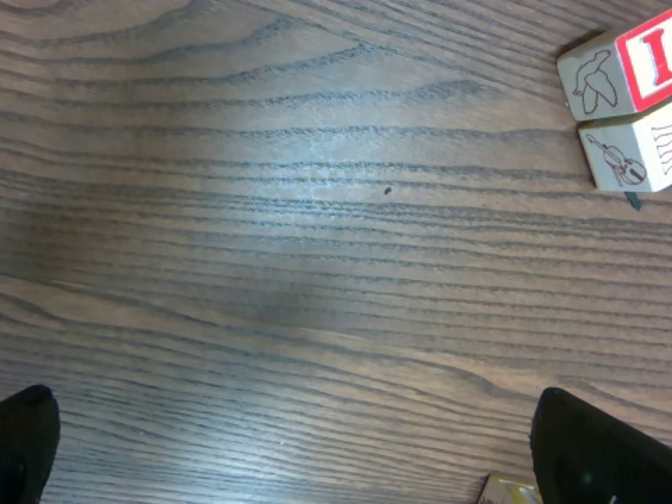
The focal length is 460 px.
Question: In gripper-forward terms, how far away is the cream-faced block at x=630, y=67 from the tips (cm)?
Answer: 11.3 cm.

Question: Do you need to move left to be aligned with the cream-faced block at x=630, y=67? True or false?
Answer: False.

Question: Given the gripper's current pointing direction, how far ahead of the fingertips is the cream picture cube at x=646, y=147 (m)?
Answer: 0.106 m.

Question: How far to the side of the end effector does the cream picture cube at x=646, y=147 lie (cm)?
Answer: Right by 14.1 cm.

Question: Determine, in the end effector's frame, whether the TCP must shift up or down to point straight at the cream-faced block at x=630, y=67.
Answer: Up.

